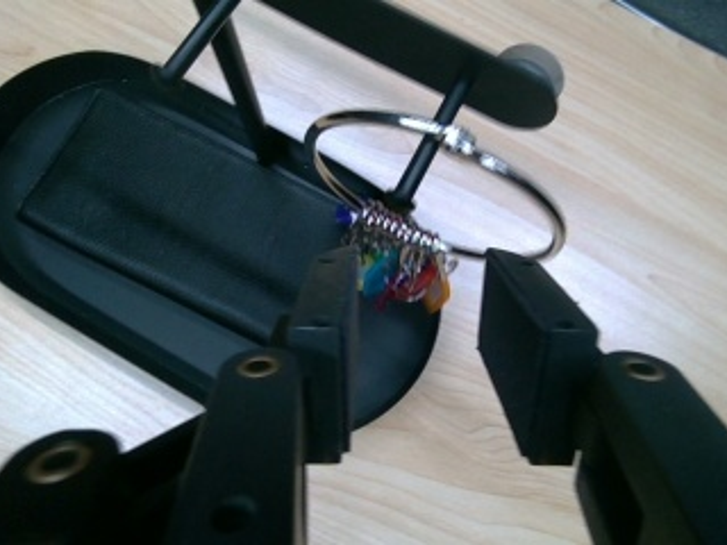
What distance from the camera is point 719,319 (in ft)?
1.015

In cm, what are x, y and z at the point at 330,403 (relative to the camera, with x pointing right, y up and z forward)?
(-0.5, -2.0, 7.7)

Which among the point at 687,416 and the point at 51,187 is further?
the point at 51,187

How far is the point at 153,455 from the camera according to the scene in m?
0.066

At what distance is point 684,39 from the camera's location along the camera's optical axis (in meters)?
0.346

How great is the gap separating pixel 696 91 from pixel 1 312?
0.478m

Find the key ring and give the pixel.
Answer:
(435, 187)

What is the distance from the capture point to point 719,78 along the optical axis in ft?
1.118

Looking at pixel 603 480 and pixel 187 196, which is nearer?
pixel 603 480

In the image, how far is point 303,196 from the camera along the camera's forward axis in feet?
1.037

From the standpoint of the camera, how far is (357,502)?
0.936 feet

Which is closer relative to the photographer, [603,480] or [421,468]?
[603,480]

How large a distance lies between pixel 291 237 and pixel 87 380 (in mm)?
147

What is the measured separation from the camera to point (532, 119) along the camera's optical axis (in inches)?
5.35

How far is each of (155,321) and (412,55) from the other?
0.764ft

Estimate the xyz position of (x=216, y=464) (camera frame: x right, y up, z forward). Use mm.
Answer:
(-16, -21, 54)

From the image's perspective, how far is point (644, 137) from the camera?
331 mm

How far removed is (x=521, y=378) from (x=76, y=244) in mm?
301
